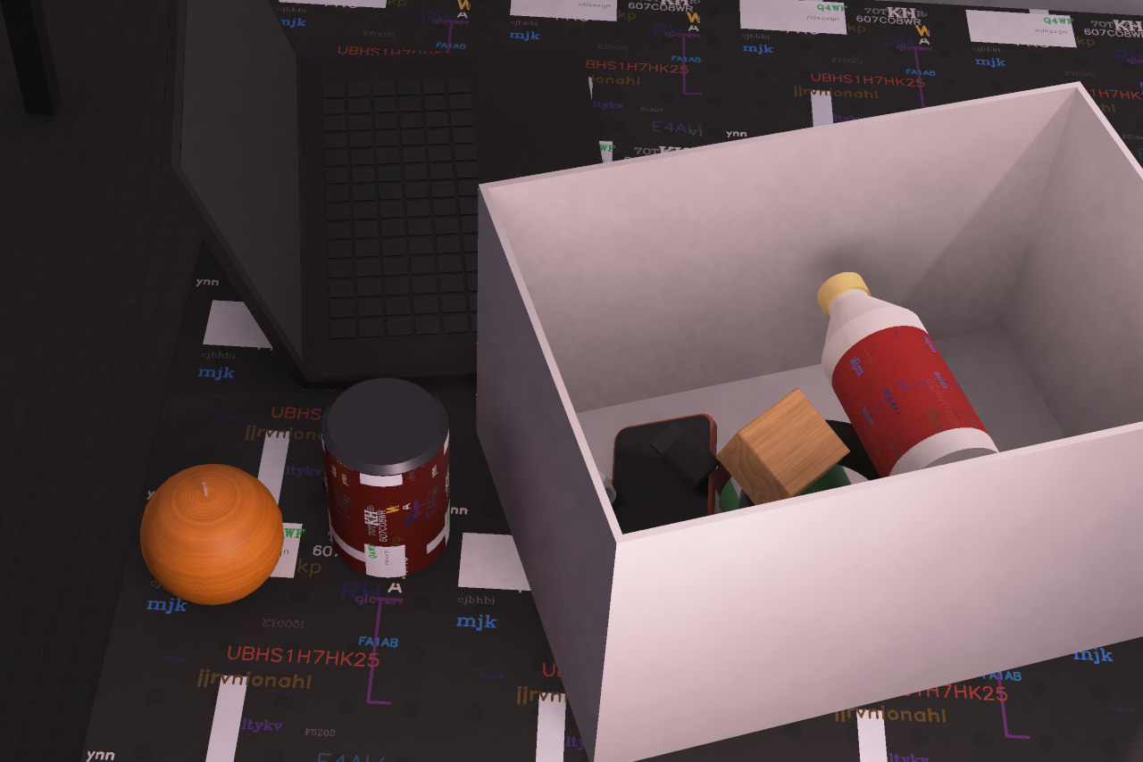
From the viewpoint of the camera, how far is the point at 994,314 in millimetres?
1299

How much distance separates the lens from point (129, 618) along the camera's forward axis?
1128 millimetres

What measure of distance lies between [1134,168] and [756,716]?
38.9cm

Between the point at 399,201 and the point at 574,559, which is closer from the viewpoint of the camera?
the point at 574,559

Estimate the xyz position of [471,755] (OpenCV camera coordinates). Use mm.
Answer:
(-57, 214, 1078)

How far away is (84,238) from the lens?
2.618 metres

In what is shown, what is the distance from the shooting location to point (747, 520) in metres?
0.927

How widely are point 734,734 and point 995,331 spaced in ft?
1.251

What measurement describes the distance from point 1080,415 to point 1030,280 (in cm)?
9.7

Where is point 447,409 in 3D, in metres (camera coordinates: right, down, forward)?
(-0.082, 0.019, 1.246)

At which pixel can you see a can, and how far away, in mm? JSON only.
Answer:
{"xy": [387, 476], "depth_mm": 1075}

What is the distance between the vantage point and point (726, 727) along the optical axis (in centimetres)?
108.2

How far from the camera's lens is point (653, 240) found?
114.1cm

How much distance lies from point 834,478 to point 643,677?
191 mm

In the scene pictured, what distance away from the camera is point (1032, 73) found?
150.2cm

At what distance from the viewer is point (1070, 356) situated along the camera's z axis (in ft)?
4.010

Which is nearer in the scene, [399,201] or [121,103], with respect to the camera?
[399,201]

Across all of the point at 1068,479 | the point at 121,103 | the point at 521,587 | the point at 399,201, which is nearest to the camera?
the point at 1068,479
